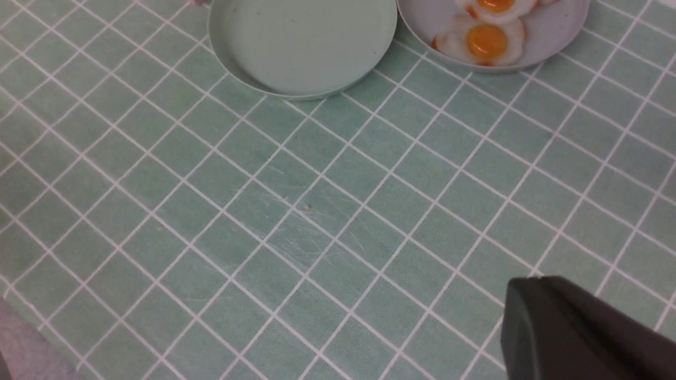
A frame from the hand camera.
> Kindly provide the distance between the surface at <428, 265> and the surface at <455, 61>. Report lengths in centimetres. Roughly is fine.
20 cm
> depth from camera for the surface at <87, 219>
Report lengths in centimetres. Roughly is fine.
45 cm
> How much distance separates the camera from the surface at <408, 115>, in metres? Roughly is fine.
0.47 m
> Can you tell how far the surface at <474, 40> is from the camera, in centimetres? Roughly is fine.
48 cm
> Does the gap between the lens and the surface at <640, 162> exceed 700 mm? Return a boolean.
false
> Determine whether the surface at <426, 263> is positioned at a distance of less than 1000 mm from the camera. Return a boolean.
true
